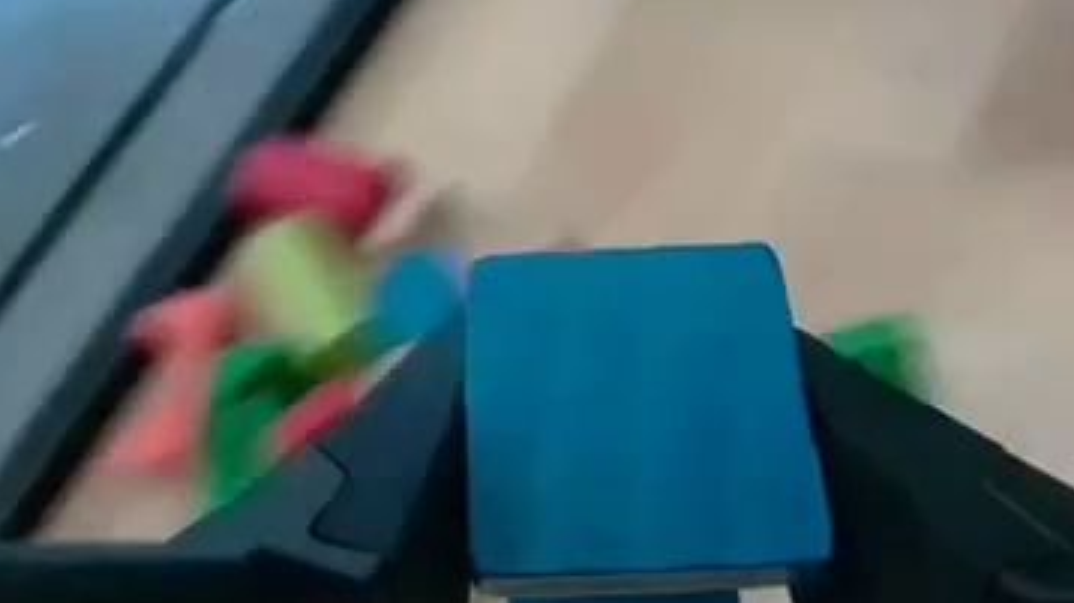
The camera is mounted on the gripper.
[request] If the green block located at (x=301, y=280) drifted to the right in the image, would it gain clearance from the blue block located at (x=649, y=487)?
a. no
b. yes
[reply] a. no
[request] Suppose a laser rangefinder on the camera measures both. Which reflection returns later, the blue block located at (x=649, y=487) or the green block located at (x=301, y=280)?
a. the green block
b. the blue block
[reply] a. the green block
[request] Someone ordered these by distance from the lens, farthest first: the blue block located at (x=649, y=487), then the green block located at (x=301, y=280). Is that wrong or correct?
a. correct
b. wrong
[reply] b. wrong
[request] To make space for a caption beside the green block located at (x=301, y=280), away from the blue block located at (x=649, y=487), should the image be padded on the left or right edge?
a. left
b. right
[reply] a. left
